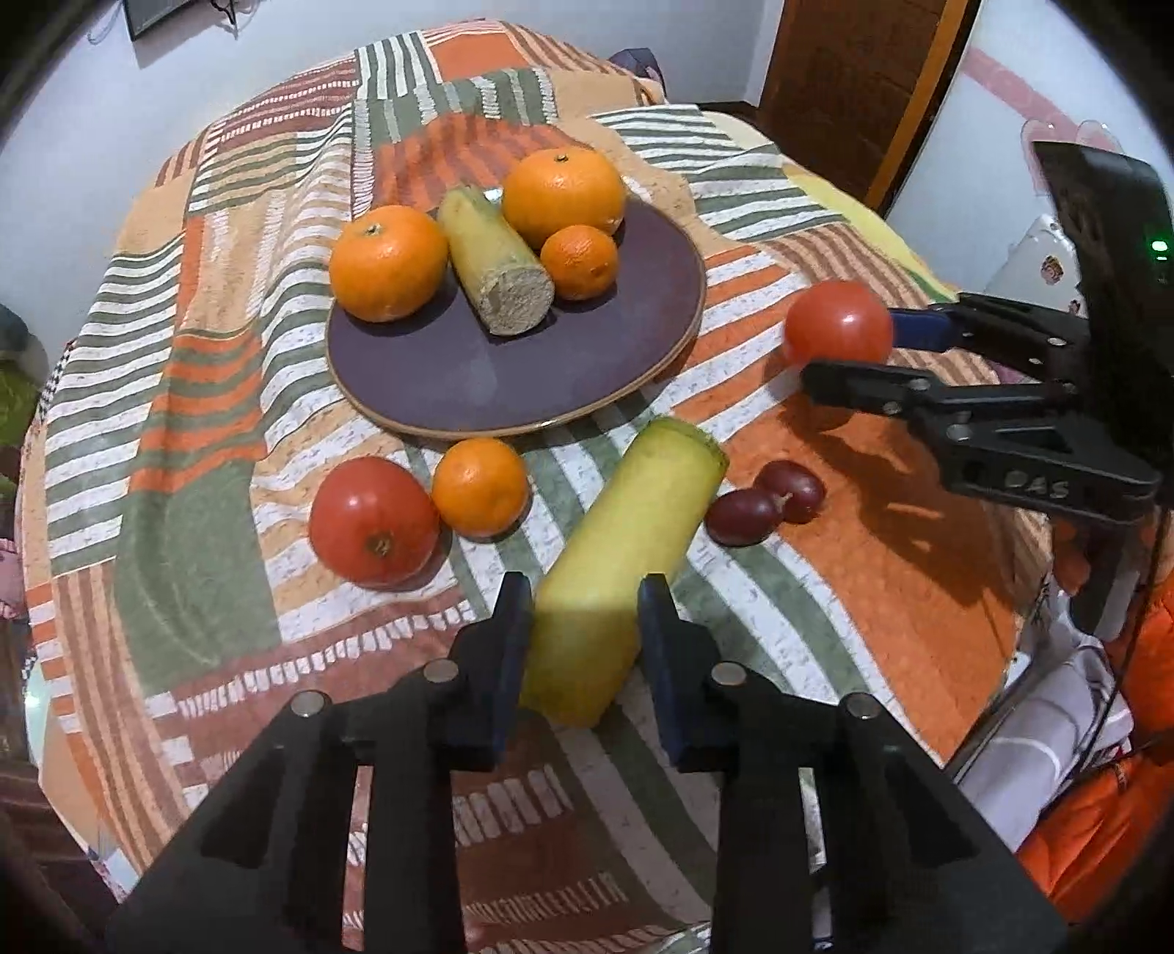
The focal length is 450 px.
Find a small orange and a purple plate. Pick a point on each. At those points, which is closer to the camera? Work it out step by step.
Small orange: pixel (478, 486), depth ≈ 14.3 cm
Purple plate: pixel (477, 375), depth ≈ 19.1 cm
Comparison: 14.3 < 19.1
Closer: small orange
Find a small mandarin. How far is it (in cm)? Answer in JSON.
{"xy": [580, 263], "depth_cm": 18.6}
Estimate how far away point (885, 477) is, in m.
0.162
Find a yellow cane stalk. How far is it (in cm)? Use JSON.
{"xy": [630, 514], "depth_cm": 13.8}
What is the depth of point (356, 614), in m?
0.144
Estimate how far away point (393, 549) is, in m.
0.132
